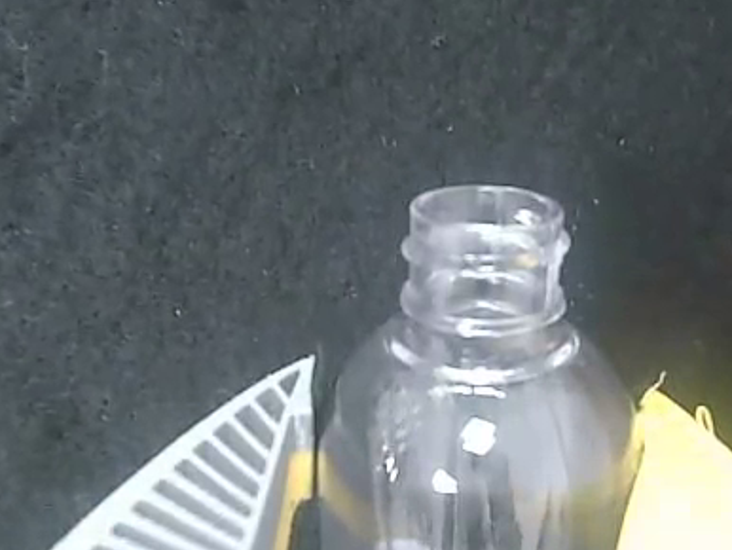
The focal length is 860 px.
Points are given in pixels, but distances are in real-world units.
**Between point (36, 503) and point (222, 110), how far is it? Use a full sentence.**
The vector from point (222, 110) to point (36, 503) has a length of 8.5 cm.

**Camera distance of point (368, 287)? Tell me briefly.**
Point (368, 287) lies at roughly 17.0 cm from the camera.

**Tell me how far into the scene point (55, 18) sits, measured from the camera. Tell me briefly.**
From the lens, point (55, 18) is about 16.8 cm away.

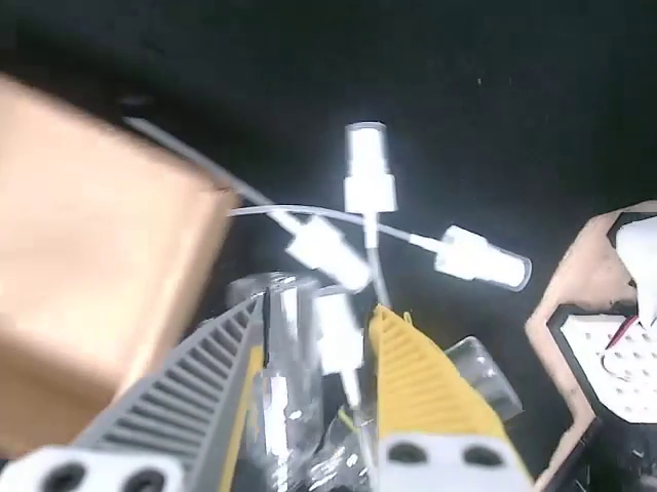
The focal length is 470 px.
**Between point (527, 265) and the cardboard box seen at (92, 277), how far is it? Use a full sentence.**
The vector from the cardboard box seen at (92, 277) to point (527, 265) has a length of 24.8 cm.

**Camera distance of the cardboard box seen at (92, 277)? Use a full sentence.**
The cardboard box seen at (92, 277) lies at roughly 27.7 cm from the camera.

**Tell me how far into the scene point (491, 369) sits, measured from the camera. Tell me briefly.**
From the lens, point (491, 369) is about 24.8 cm away.

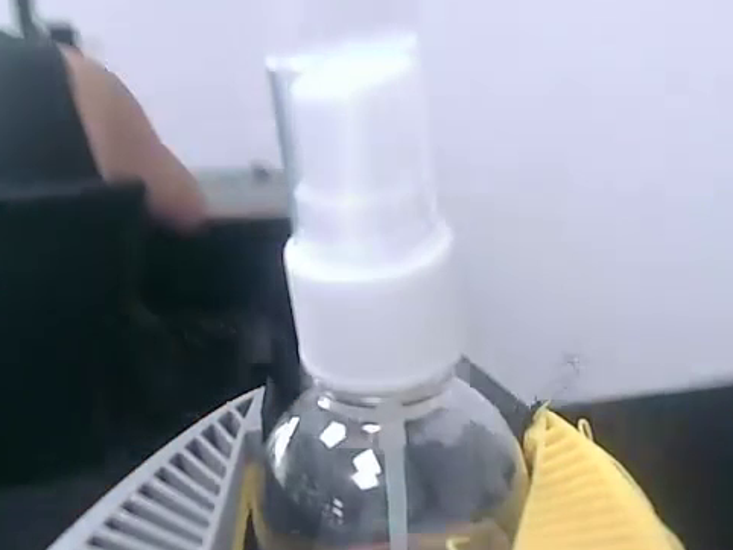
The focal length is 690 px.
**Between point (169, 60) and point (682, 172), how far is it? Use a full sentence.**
The vector from point (682, 172) to point (169, 60) has a length of 107.7 cm.

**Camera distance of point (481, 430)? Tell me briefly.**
Point (481, 430) lies at roughly 11.2 cm from the camera.

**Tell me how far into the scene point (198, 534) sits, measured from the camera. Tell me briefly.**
From the lens, point (198, 534) is about 9.4 cm away.

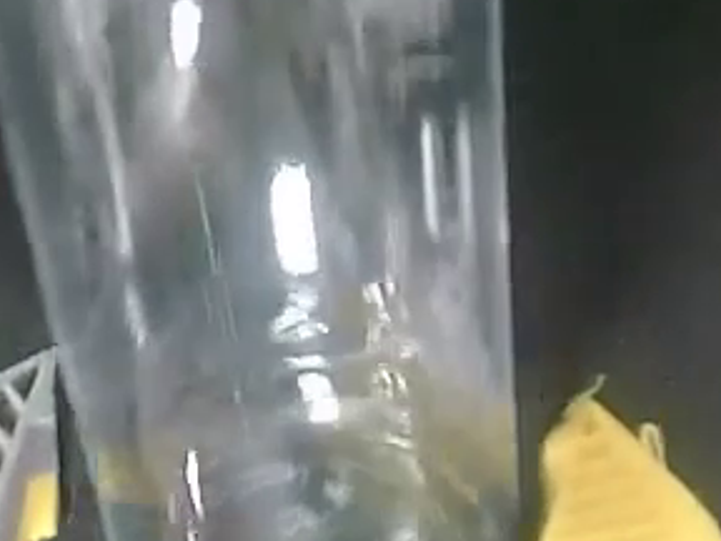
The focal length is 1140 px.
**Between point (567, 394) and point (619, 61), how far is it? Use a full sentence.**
The vector from point (619, 61) to point (567, 394) has a length of 4.2 cm.

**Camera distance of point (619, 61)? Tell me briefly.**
Point (619, 61) lies at roughly 12.8 cm from the camera.

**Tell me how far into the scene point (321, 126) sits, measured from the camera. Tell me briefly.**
From the lens, point (321, 126) is about 10.2 cm away.

